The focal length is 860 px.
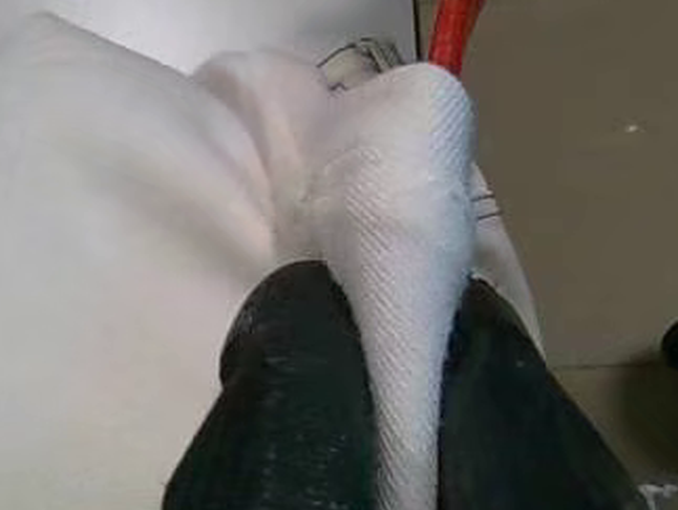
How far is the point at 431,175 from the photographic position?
0.08 m

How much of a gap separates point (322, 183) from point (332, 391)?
0.080 feet

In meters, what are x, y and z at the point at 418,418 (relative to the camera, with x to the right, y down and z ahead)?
(0.006, 0.013, 0.068)

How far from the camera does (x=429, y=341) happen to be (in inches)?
2.80

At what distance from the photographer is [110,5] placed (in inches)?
15.37

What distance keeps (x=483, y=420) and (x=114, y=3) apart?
36.9 centimetres

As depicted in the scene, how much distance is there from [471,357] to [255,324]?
19mm

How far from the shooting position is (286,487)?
0.198 ft

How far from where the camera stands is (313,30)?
1.164 ft

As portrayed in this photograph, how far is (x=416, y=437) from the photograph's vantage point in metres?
0.07

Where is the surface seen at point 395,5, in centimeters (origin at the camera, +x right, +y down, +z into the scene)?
(2.3, -10.4, 35.0)

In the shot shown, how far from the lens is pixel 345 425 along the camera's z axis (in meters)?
0.06

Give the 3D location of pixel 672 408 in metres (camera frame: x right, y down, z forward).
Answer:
(0.367, 0.170, 0.957)

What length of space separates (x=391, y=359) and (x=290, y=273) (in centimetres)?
1.4

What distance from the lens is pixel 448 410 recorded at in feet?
0.22

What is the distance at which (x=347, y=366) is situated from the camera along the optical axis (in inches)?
2.71
